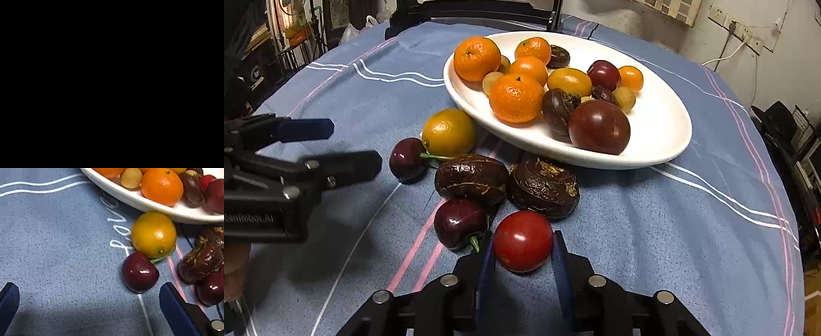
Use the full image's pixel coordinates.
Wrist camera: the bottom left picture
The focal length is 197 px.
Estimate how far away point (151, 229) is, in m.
0.143
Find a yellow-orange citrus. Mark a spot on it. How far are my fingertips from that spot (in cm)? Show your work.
Where the fingertips would meet: at (88, 284), depth: about 13.1 cm
Yellow-orange citrus: at (153, 234), depth: about 14.2 cm
Forward = object depth - fingertip depth = 14.2 - 13.1 = 1.1 cm
Right of the fingertips: about 4.8 cm
Down from the fingertips: about -3.4 cm
Straight-line distance = sqrt(forward^2 + right^2 + down^2) = sqrt(1.1^2 + 4.8^2 + (-3.4)^2) = 6.0 cm
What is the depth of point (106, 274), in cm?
15.1
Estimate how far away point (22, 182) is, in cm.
20.7
